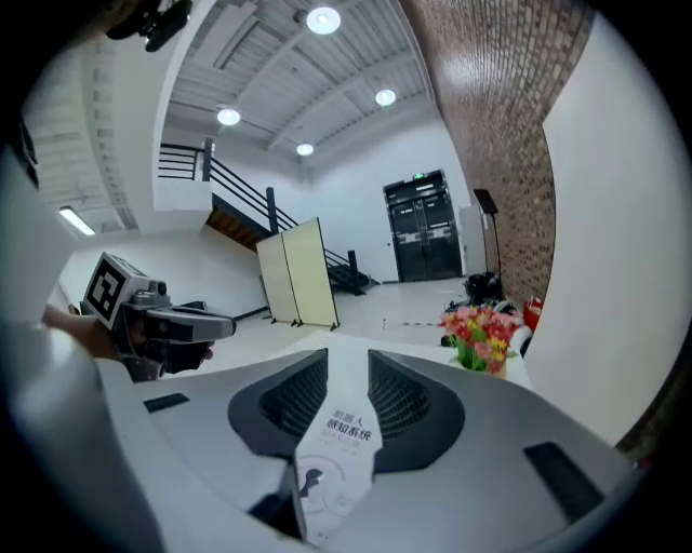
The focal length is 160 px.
Report the depth value at point (275, 196). Use m. No need to be exact. Reply in plain English. Answer: The camera is separated from point (275, 196) by 5.0 metres.
Report the depth value at point (324, 323). Use m. No need to be exact. Reply in plain English. Answer: The camera is separated from point (324, 323) by 2.7 metres.
Report the depth value at point (310, 228). Use m. No need to be exact. Reply in plain English. Answer: The camera is separated from point (310, 228) by 2.5 metres.
Report the depth value at point (436, 230). Use m. No need to be exact. Reply in plain English. Answer: The camera is separated from point (436, 230) by 4.4 metres.
Report the depth value at point (215, 206). Use m. No need to be exact. Reply in plain English. Answer: The camera is separated from point (215, 206) by 2.7 metres.
Report the depth value at point (237, 225). Use m. No need to be exact. Reply in plain English. Answer: The camera is separated from point (237, 225) by 3.5 metres.
